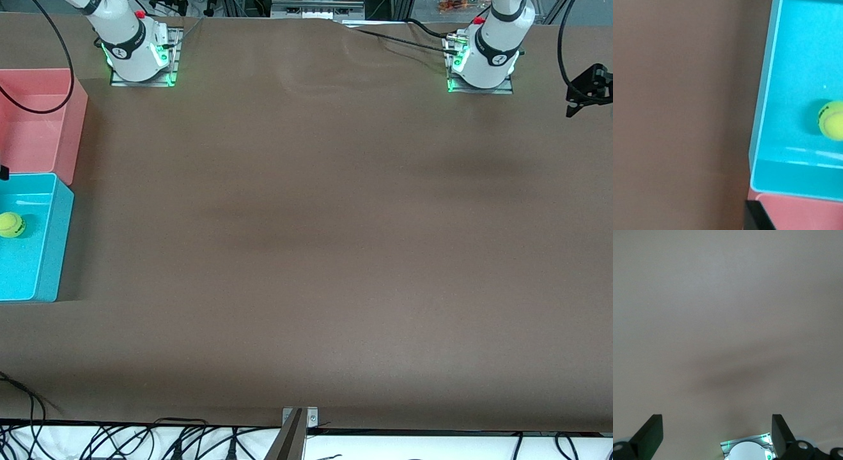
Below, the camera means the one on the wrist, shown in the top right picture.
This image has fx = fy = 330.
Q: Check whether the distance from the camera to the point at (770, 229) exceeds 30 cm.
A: no
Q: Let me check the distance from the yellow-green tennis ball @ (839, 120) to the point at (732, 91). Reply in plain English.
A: In the real scene, the yellow-green tennis ball @ (839, 120) and the point at (732, 91) are separated by 18.1 cm, point to point.
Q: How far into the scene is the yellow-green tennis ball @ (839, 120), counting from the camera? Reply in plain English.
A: The yellow-green tennis ball @ (839, 120) lies at roughly 56.8 cm from the camera.
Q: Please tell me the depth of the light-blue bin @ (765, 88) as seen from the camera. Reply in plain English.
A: From the viewpoint of this photo, the light-blue bin @ (765, 88) is 52.3 cm away.
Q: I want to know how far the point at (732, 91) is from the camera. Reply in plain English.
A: The distance from the camera to the point at (732, 91) is 59.4 cm.
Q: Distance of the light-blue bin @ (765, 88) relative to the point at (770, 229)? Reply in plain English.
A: The actual distance between the point at (770, 229) and the light-blue bin @ (765, 88) is close to 40.4 cm.
